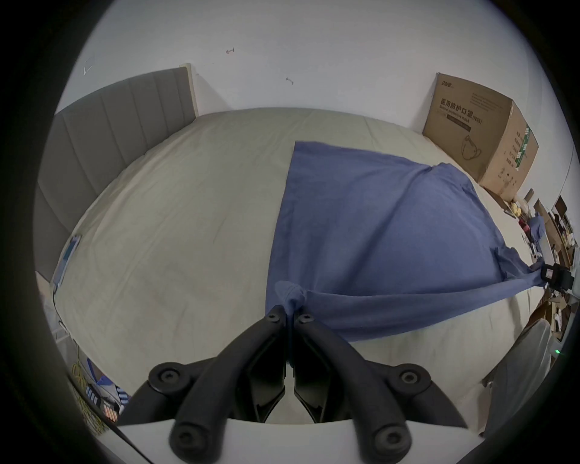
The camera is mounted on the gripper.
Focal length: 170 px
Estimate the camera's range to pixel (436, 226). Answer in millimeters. 226
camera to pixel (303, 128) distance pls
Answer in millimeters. 526
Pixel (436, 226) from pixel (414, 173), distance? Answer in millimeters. 169
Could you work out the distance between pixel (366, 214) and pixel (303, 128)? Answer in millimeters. 449
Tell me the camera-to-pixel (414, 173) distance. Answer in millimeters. 324
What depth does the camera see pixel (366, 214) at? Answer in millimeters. 236
